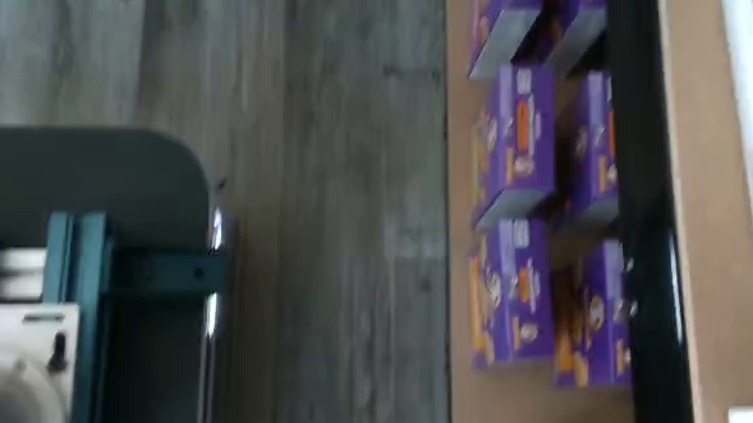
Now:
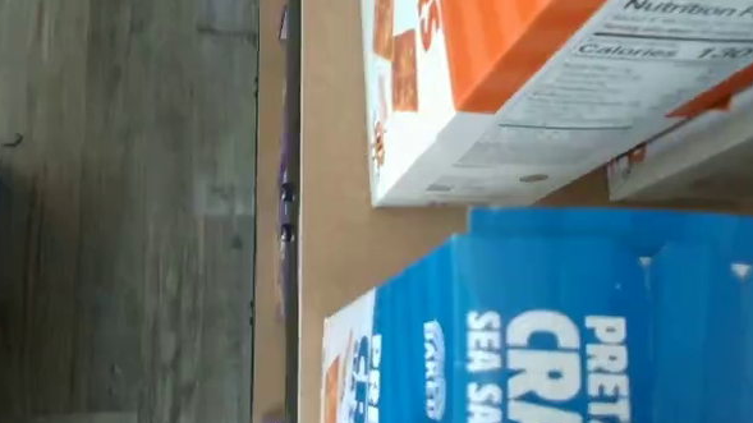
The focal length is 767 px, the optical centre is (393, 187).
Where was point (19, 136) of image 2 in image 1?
[224, 179]
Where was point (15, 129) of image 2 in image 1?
[220, 172]
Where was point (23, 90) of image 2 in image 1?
[224, 134]
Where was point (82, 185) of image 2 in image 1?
[279, 227]
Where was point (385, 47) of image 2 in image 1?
out of view
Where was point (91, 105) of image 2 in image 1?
[286, 148]
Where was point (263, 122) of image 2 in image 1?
[455, 163]
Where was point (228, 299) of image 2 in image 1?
[420, 343]
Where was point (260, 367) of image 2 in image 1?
[460, 416]
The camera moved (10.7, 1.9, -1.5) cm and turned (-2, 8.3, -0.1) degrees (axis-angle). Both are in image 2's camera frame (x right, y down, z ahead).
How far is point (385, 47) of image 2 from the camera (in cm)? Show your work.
In image 1: out of view, so can't triangulate
Depth by eye ≈ 28.9 cm
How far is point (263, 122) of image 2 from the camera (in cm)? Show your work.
In image 1: (455, 163)
Lens distortion: small
Without the rotation = (455, 163) rotated by (2, -8.3, 0.1) degrees = (344, 136)
Disparity in x = 344 − 263 = 81 px
Pixels from centre = 344 − 393 = -49 px
Depth = (focal length × move right − pixels from centre × move ahead) ÷ disparity = (767 × 10.7 − (-49) × (-1.5)) ÷ 81 = (8206.9 − 73.5) ÷ 81 = 8133.4 ÷ 81 = 100.4 cm
